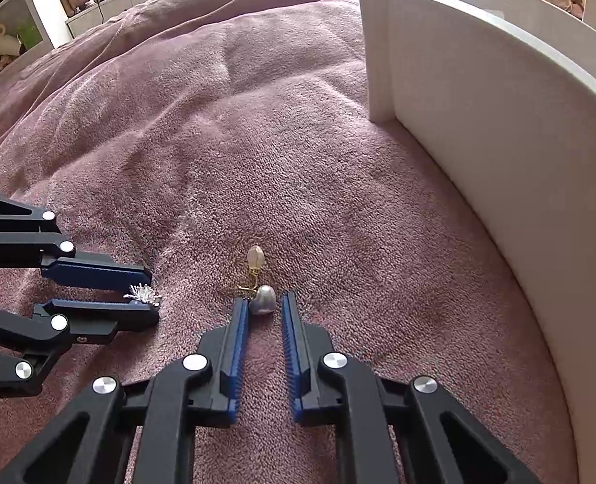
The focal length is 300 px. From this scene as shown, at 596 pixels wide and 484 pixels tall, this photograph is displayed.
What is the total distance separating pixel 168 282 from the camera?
0.433ft

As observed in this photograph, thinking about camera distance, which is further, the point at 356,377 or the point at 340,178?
the point at 340,178

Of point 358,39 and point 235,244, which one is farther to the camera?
point 358,39

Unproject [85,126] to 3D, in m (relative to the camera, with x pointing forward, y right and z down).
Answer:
(0.193, -0.184, -0.101)

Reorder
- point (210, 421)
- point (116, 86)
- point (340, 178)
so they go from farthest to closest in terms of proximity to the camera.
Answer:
1. point (116, 86)
2. point (340, 178)
3. point (210, 421)

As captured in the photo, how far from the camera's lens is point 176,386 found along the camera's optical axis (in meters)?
0.06

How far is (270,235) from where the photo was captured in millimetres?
138

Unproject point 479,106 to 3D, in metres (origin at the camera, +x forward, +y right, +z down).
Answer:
(0.096, 0.077, -0.054)

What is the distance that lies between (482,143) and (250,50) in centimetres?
21.8

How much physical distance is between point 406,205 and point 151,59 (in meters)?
0.28

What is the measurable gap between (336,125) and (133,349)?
0.17 meters

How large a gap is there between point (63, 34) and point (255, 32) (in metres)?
1.41

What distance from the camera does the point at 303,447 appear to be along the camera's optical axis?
3.54 inches

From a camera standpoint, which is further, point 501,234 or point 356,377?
point 501,234

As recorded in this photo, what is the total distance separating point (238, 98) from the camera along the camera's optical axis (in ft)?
0.66

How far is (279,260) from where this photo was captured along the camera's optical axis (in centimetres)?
13.2

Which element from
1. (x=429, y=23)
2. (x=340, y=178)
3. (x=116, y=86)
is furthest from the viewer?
(x=116, y=86)

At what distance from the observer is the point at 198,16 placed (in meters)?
0.29

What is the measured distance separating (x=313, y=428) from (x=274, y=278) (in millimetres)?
66

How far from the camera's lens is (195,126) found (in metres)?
0.19

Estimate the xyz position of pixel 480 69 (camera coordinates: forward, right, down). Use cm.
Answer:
(8.1, 7.1, -6.3)

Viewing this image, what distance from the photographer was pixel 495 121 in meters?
0.09

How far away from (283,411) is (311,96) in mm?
192
